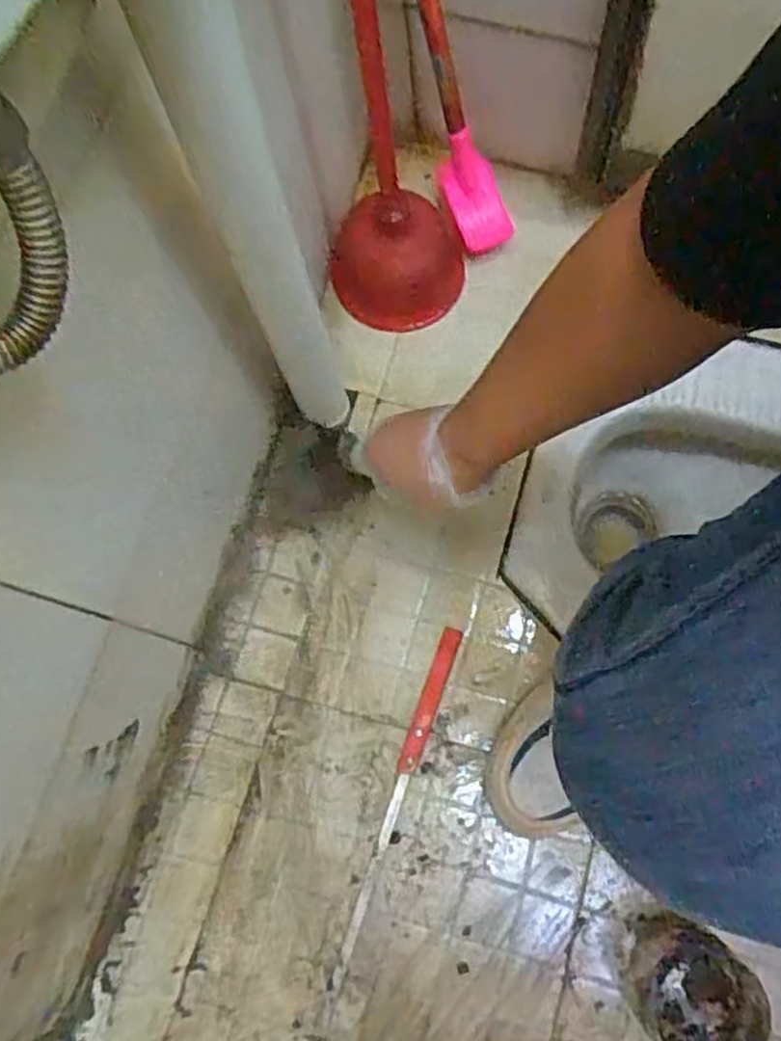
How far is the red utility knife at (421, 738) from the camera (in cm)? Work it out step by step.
Edges: (455, 628), (377, 851)
Actual span across the line of sight: about 20.4 cm
Span in pixels = sqrt((455 - 377)^2 + (851 - 628)^2) = 236 px
Focal length: about 770 px
Depth = focal length * actual span / span in pixels = 770 * 20.4 / 236 = 66.6 cm
